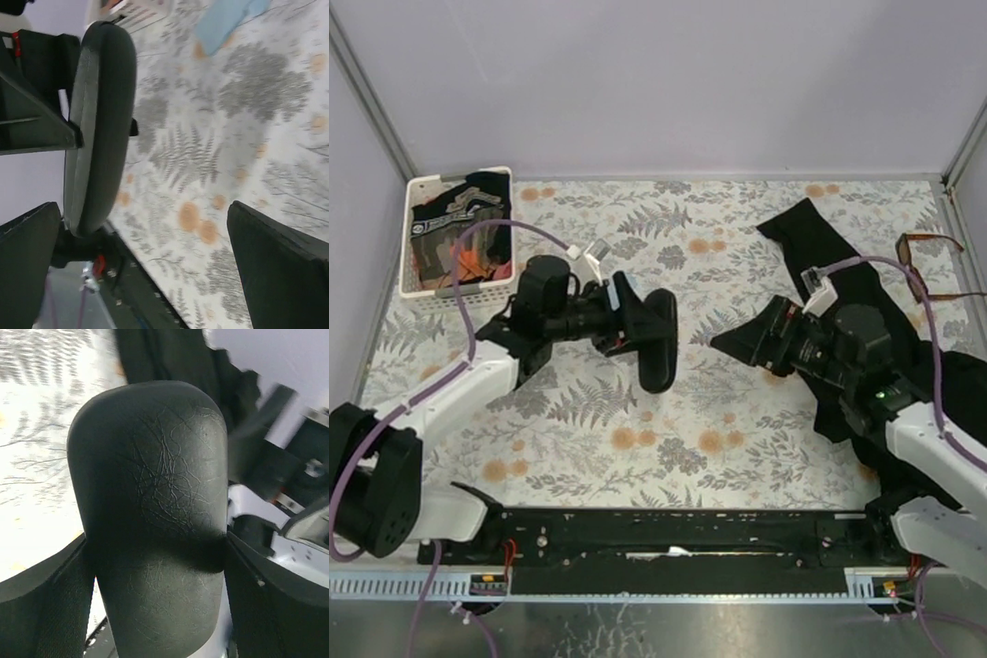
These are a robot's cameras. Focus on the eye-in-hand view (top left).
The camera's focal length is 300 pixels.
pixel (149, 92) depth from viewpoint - 0.52 m.
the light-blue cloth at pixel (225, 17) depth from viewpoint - 0.39 m.
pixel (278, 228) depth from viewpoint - 0.10 m.
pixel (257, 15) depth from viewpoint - 0.35 m.
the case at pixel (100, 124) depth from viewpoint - 0.19 m.
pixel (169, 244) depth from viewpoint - 0.41 m.
